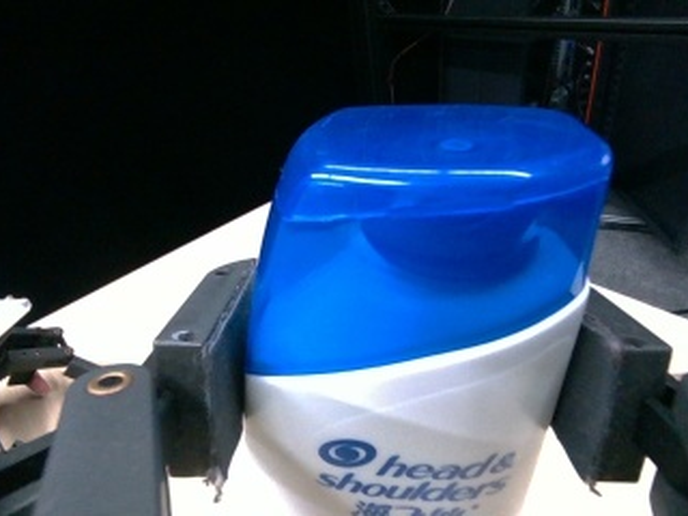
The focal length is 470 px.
Estimate depth: the surface at 631,84. Close to 147.0 centimetres.
Please tell me the depth of the surface at 145,115 as seen from the camera. 99.9 centimetres or so.
Which is the far one, the surface at 564,87 or the surface at 293,383? The surface at 564,87, by depth.
Estimate how far from the lens the surface at 181,388 is. 6.9 centimetres, roughly.
distance camera the surface at 130,383 Estimated at 6.4 centimetres.
Between the surface at 145,115 and the surface at 201,441, how far is it? Around 106.6 centimetres, point to point.
